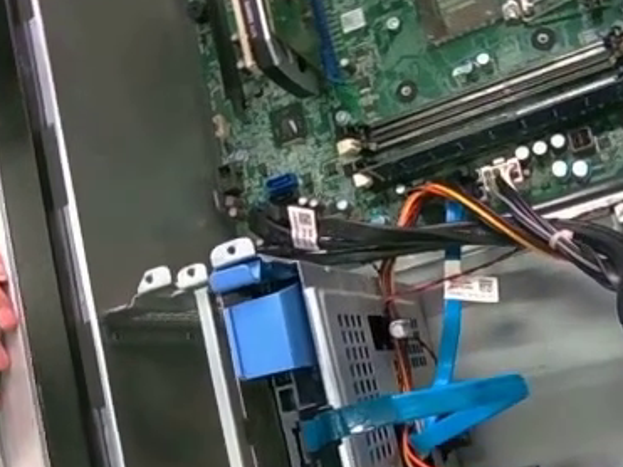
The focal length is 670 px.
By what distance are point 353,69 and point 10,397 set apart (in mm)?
338

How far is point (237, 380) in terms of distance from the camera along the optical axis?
0.24m

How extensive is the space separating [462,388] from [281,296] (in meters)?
0.07

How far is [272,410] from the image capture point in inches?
8.97

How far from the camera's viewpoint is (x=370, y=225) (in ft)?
0.96

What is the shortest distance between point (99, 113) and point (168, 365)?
11.6 cm

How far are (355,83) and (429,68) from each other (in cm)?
4.3

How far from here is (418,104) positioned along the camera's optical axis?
1.200 ft

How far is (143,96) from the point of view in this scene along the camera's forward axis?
35.3cm

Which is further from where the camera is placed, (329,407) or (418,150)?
(418,150)

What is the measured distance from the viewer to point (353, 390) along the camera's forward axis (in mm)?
243

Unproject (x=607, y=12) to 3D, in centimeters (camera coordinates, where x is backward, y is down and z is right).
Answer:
(-32.8, -10.9, 14.6)

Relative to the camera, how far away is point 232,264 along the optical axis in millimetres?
239

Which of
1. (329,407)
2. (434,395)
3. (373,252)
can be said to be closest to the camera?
(434,395)

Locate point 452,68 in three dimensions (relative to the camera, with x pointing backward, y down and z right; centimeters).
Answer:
(-36.0, -8.8, 7.6)

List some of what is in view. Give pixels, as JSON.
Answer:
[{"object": "flat blue cable", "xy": [430, 407]}]

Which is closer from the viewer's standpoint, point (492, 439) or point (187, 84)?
point (492, 439)

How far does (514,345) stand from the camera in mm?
344
